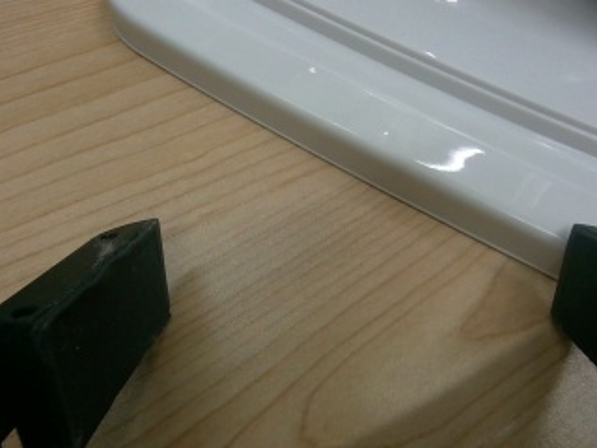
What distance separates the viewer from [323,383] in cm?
9.3

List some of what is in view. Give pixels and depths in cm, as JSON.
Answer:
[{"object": "white lid", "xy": [448, 103], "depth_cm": 11.0}]

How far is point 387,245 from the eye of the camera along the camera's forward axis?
0.348 feet

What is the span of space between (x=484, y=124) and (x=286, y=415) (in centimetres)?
8.7

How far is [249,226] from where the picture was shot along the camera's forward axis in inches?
4.35

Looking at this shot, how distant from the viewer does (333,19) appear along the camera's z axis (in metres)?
0.132

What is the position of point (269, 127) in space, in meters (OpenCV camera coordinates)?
(-0.009, -0.029, 0.124)

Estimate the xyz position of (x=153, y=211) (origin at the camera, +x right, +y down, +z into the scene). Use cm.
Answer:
(-4.0, -0.3, 11.4)

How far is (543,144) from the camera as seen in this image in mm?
99

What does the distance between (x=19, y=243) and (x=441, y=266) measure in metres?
0.112

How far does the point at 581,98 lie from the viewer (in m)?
0.119

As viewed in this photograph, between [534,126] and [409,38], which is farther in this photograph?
[409,38]

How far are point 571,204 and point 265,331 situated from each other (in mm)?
78

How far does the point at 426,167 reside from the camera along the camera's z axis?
0.107m

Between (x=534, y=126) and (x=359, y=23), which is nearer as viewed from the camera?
(x=534, y=126)

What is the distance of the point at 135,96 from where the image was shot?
0.433 feet

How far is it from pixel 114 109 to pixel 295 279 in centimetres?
8.0
